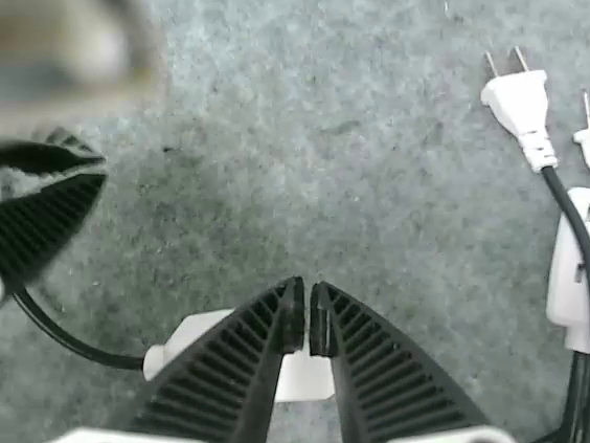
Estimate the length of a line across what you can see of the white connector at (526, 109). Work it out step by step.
Real span: about 2.0 cm
Endpoints: (494, 114), (547, 107)
Span in the image = sqrt((547 - 494)^2 + (114 - 107)^2) = 53 px
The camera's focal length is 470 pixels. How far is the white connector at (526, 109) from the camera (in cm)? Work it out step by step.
Distance from the camera = focal length * real span / span in the image = 470 * 2.0 / 53 = 17.7 cm
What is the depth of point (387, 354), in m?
0.10
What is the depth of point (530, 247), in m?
0.18
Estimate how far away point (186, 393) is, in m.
0.09
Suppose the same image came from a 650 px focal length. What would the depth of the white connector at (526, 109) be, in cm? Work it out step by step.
Distance from the camera = focal length * real span / span in the image = 650 * 2.0 / 53 = 24.5 cm
